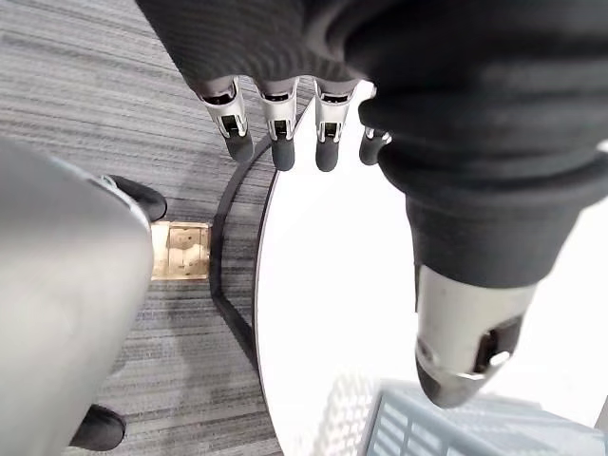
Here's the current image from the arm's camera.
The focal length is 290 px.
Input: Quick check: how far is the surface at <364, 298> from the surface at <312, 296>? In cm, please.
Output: roughly 6.3 cm
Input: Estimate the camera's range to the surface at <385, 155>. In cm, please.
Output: roughly 7.1 cm
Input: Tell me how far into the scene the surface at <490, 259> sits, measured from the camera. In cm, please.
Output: roughly 6.4 cm
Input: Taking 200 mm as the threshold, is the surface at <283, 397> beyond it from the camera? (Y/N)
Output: Y
